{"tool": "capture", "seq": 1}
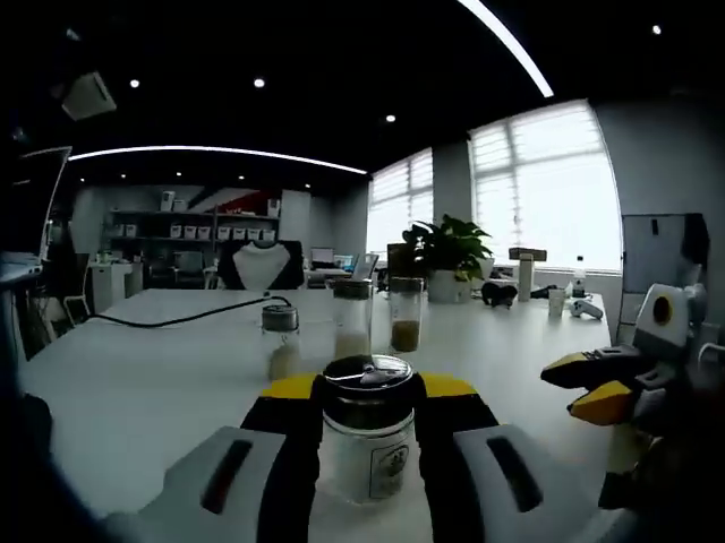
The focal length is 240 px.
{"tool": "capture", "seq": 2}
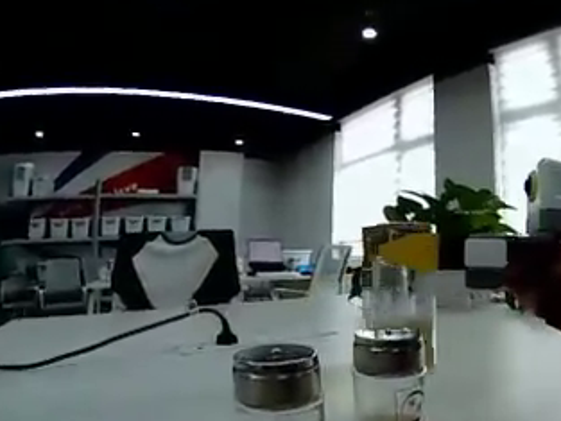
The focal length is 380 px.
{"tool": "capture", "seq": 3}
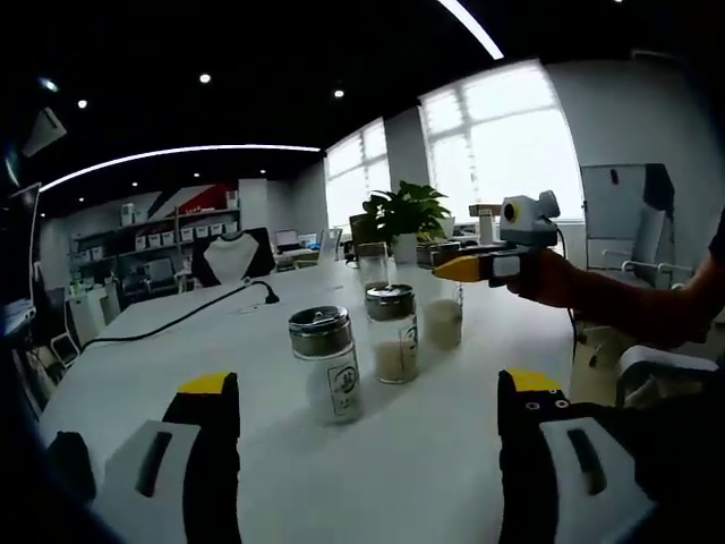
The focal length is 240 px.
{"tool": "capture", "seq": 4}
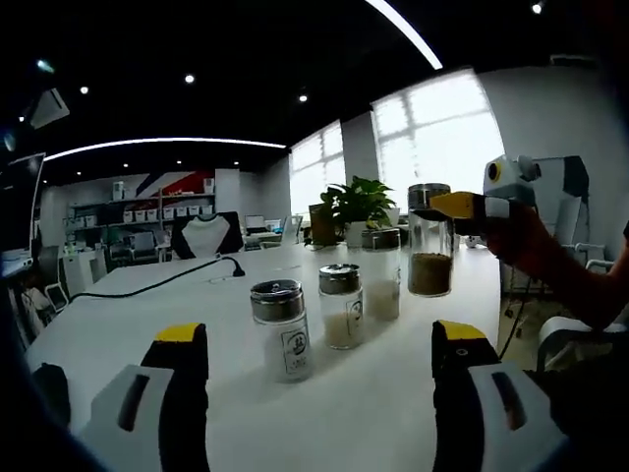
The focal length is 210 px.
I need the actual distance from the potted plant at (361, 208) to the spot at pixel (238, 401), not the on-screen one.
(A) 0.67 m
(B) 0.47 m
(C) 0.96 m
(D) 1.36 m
C
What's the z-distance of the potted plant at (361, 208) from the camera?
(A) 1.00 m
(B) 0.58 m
A
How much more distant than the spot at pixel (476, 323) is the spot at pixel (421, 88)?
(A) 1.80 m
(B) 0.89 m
A
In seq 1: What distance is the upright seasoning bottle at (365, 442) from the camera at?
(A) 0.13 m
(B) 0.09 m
B
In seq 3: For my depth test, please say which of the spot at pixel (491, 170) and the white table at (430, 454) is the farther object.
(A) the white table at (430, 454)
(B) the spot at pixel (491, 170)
B
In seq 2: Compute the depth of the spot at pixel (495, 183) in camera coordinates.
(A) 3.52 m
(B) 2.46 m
B
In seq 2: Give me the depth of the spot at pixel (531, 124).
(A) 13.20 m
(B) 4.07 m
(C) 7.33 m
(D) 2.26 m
D
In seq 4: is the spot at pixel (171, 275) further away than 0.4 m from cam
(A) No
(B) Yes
B
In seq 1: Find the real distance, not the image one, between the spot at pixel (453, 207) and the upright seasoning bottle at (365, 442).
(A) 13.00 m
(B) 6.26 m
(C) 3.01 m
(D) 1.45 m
C
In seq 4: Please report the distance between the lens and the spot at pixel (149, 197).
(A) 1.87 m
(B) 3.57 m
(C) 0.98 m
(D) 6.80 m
B
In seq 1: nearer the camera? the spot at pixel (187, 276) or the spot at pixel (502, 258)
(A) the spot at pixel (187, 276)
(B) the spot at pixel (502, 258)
B
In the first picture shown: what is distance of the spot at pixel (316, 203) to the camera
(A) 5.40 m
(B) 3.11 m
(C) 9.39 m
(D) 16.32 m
A
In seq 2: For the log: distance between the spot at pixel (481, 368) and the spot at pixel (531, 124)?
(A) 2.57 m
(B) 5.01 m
A
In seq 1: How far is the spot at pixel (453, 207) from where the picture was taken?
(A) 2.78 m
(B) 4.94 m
A
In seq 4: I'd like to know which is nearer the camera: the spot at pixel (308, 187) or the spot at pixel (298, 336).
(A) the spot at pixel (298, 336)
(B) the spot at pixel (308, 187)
A
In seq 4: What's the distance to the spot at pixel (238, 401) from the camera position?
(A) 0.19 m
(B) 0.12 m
B
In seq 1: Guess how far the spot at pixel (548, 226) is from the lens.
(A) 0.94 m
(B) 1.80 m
B
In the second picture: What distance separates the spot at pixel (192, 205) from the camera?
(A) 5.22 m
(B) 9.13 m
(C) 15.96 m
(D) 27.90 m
A
